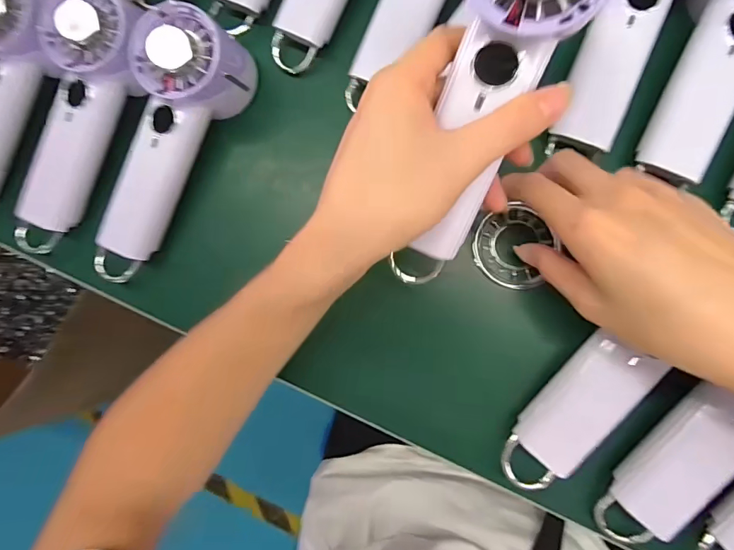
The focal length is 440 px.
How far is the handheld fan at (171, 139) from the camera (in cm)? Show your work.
Edge pixels: (171, 0), (120, 284)
Actual size ~ 21.0 cm
Size in pixels = sqrt((171 - 120)**2 + (284 - 0)**2) = 289 px
Distance from the camera = focal length * actual size / size in pixels = 440 * 21.0 / 289 = 32.0 cm
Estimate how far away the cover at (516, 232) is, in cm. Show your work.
Edge pixels: (514, 202), (514, 290)
Actual size ~ 6.0 cm
Size in pixels = 290 - 202 = 88 px
Distance from the camera = focal length * actual size / size in pixels = 440 * 6.0 / 88 = 30.0 cm
